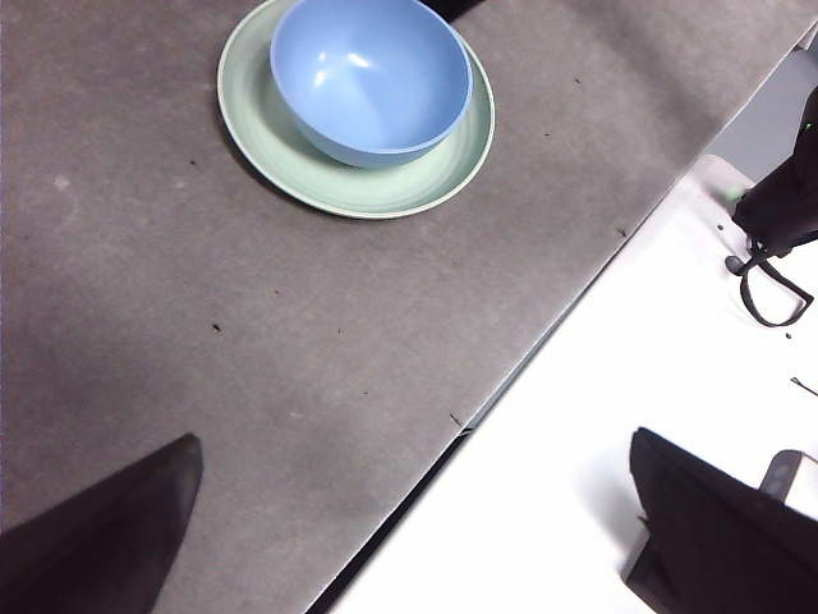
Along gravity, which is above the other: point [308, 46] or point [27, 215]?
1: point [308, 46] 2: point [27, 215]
1
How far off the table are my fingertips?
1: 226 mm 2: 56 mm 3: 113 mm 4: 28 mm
1
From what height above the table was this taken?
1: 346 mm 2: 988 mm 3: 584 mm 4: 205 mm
1
